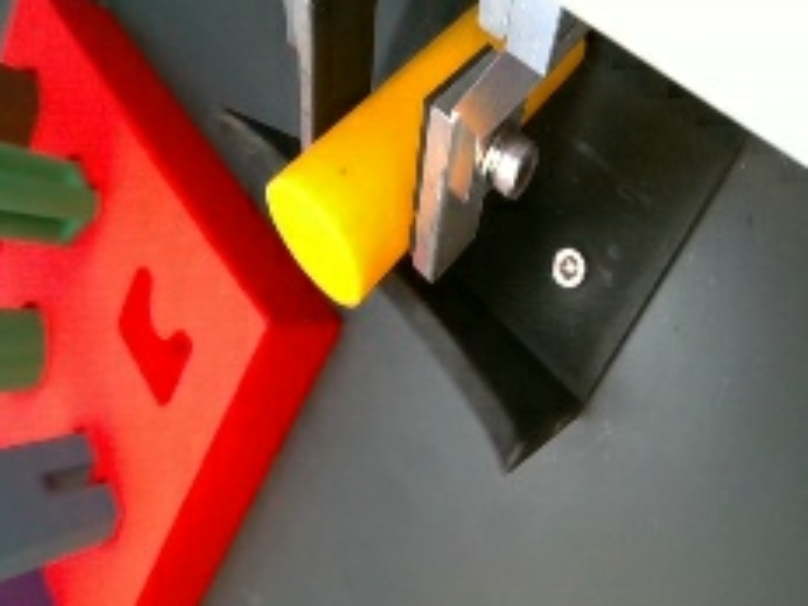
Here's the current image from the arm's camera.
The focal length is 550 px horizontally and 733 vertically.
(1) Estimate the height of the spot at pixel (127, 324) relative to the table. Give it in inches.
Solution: 1.8 inches
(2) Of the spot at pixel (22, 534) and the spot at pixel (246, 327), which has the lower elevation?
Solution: the spot at pixel (246, 327)
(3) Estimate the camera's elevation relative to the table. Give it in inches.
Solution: 7.8 inches
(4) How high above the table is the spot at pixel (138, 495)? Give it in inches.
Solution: 2.0 inches
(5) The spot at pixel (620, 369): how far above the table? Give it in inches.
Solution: 0.0 inches
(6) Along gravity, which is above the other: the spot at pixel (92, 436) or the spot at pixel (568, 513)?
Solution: the spot at pixel (92, 436)
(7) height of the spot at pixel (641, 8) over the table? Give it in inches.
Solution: 4.9 inches
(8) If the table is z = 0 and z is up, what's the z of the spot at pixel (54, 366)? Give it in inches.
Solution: 2.0 inches
